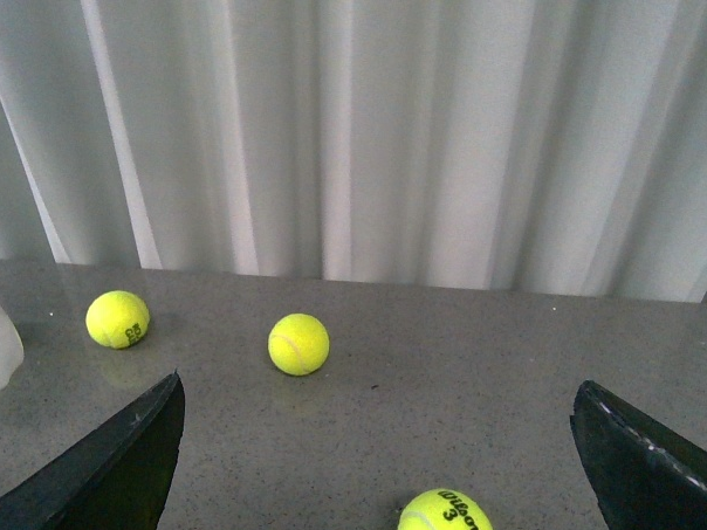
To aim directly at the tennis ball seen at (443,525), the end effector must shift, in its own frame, down.
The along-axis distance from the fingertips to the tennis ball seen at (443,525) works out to 0.109m.
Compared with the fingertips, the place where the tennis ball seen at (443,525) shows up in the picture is lower.
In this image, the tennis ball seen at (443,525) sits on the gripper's right.
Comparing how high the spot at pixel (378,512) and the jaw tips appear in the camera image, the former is lower.
